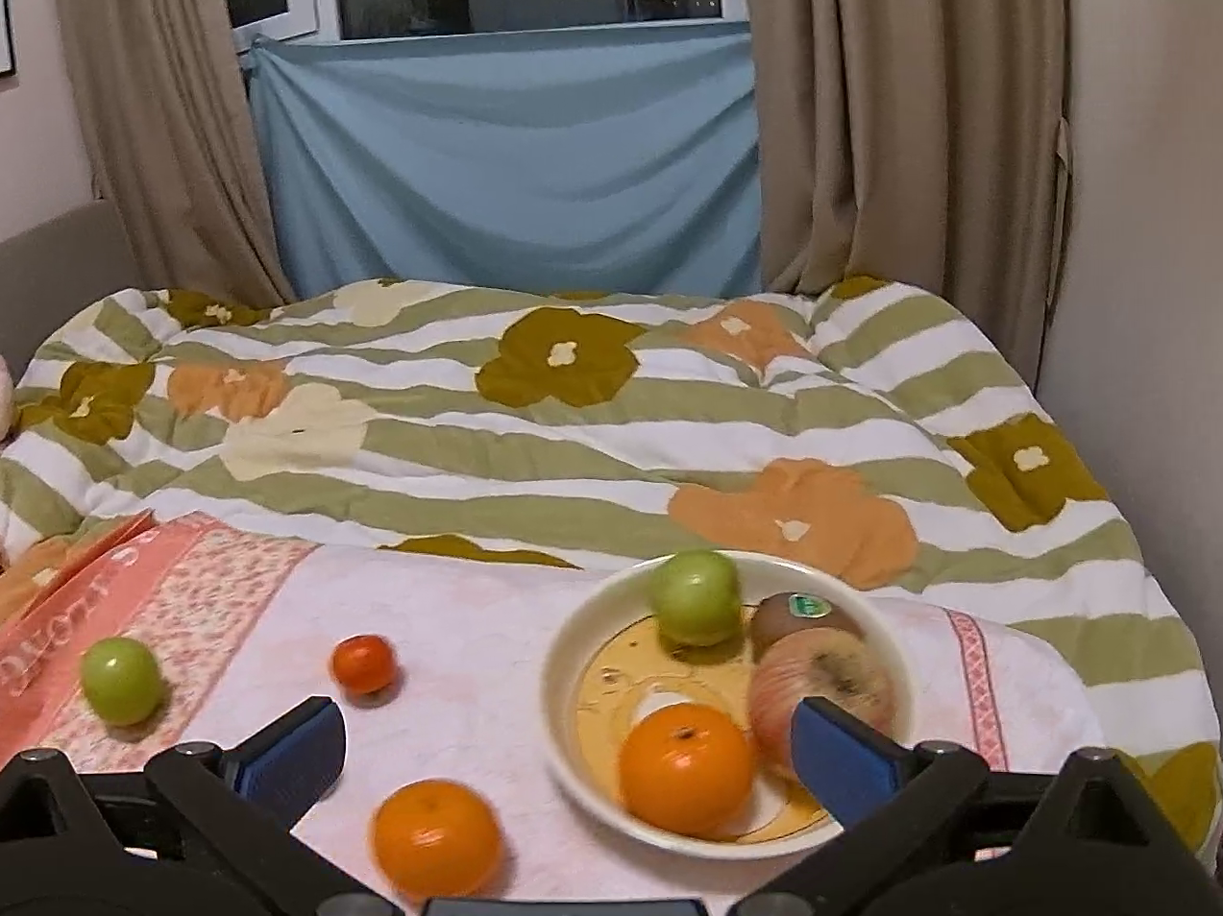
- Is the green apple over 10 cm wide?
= No.
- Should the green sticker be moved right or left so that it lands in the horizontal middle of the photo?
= left
